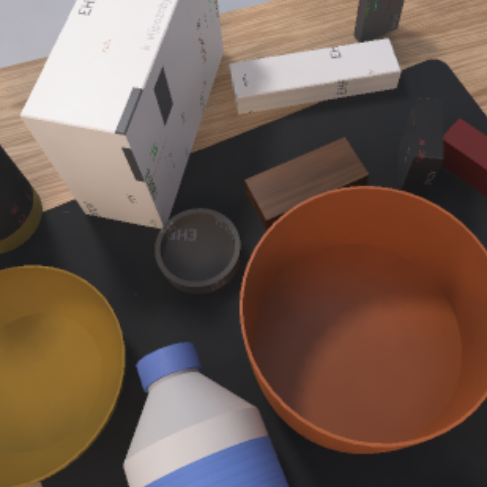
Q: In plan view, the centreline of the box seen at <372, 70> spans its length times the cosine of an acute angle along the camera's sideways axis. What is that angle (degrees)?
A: 10°
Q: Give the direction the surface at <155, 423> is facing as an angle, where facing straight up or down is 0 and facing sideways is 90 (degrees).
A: 44°
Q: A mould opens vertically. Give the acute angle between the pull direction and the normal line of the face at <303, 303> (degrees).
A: 0°
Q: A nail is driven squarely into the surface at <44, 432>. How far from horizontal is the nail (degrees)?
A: 90°
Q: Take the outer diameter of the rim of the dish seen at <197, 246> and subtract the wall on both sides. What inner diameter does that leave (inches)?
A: 1.7 inches
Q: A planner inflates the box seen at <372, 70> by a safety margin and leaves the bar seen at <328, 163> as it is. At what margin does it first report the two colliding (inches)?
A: 1.7 inches
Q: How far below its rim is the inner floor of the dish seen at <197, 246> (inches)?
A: 0.4 inches
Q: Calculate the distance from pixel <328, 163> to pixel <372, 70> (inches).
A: 3.1 inches
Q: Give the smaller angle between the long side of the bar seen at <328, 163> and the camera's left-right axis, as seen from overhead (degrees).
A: 25°
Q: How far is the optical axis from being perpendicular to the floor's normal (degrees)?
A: 66°
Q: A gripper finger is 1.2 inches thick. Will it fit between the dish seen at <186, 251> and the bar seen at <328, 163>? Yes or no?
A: no
